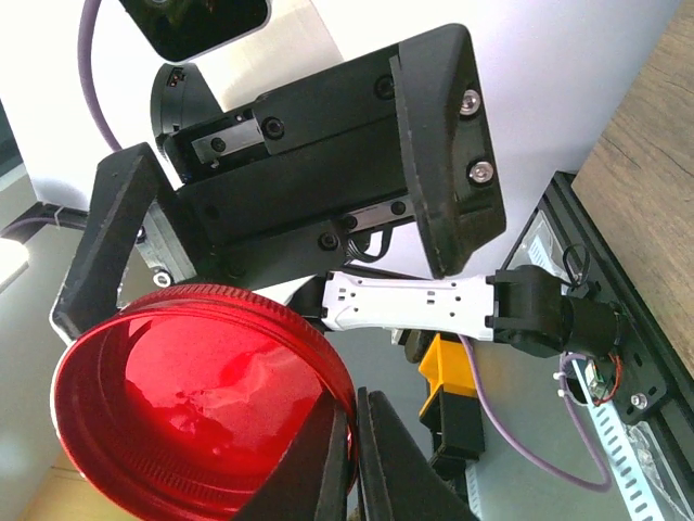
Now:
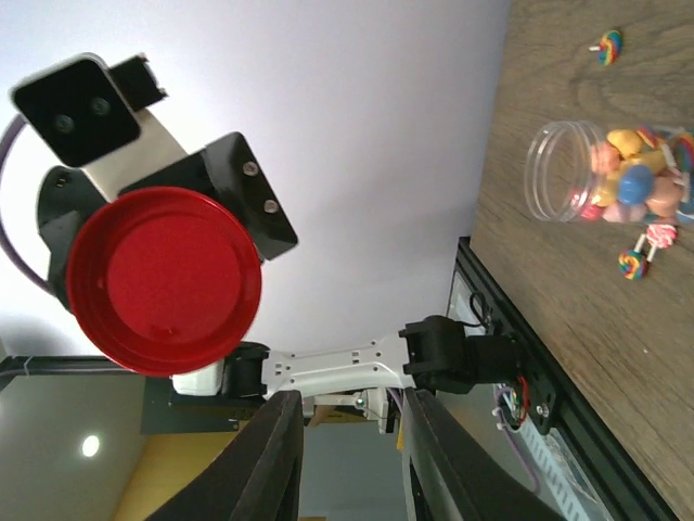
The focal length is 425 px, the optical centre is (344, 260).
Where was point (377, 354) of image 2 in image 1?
[457, 298]
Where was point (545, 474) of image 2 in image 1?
[613, 462]
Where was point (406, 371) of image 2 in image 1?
[487, 324]
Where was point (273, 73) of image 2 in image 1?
out of view
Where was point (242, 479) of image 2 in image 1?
on the gripper
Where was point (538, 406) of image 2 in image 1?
[633, 395]
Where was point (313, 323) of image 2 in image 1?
hidden
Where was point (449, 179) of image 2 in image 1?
[571, 99]
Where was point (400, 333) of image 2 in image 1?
[488, 279]
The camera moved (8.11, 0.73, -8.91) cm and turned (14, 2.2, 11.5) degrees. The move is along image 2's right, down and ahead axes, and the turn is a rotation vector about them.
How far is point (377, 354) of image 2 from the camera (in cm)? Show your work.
In image 1: (457, 298)
Lens distortion: small
Without the rotation = (457, 298) rotated by (-14, -2.2, -11.5) degrees = (461, 382)
Disparity in x = 461 - 377 = 84 px
Pixels from centre = 461 - 344 = 117 px
Depth = (focal length * move right - pixels from centre * move ahead) / disparity = (425 * 8.11 - 117 * (-8.91)) / 84 = (3446.75 - (-1042.47)) / 84 = 4489.22 / 84 = 53.4 cm
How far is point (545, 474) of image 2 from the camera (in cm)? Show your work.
In image 1: (613, 462)
Lens distortion: small
Without the rotation = (613, 462) rotated by (-14, -2.2, -11.5) degrees = (677, 532)
Disparity in x = 677 - 545 = 132 px
Pixels from centre = 677 - 344 = 333 px
Depth = (focal length * move right - pixels from centre * move ahead) / disparity = (425 * 8.11 - 333 * (-8.91)) / 132 = (3446.75 - (-2967.03)) / 132 = 6413.78 / 132 = 48.6 cm
